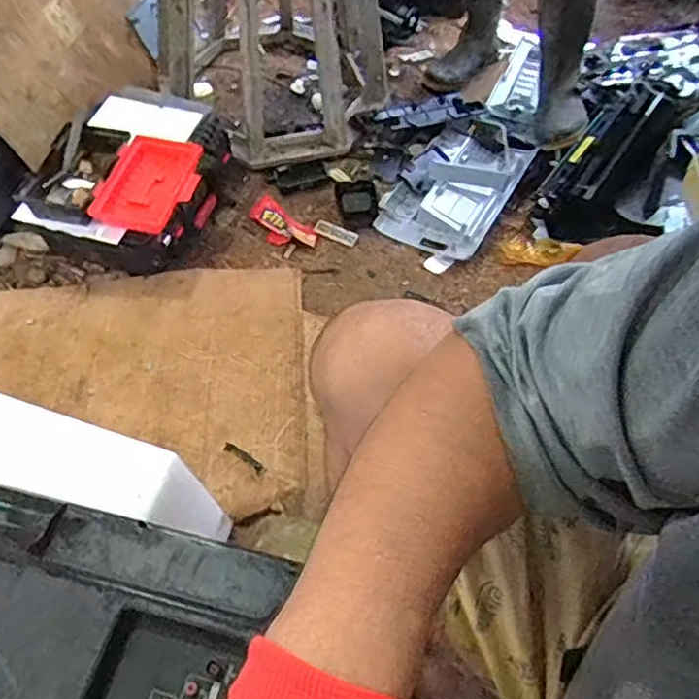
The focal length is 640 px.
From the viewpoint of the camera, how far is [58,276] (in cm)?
119.2

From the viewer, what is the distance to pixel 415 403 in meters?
0.324

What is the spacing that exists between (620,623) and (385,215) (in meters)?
0.978

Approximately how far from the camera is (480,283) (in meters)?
1.152

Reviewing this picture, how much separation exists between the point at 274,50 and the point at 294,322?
0.834 m

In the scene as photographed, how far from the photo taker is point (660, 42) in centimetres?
143.1

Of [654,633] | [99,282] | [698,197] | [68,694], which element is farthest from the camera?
[99,282]

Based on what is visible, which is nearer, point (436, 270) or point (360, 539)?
point (360, 539)

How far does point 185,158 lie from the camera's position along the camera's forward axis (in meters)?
1.097

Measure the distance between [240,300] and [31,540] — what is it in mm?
633

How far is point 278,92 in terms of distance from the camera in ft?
4.671

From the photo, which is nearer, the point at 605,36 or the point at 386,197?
the point at 386,197

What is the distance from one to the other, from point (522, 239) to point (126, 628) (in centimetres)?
98.0

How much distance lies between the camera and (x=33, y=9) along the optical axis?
1.166 meters

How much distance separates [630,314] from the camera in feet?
0.884

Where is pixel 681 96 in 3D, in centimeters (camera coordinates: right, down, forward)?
(62.2, -47.4, 120.8)

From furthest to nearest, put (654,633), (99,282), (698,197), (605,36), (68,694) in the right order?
(605,36) → (99,282) → (698,197) → (68,694) → (654,633)

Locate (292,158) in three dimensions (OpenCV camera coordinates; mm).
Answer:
(-117, -393, 1314)

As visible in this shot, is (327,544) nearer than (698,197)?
Yes

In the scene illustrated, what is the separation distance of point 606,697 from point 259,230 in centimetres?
102.1

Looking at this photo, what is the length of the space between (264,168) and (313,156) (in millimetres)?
104

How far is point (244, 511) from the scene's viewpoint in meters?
0.877

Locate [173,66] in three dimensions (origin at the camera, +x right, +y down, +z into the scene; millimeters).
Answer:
(-347, -557, 1254)
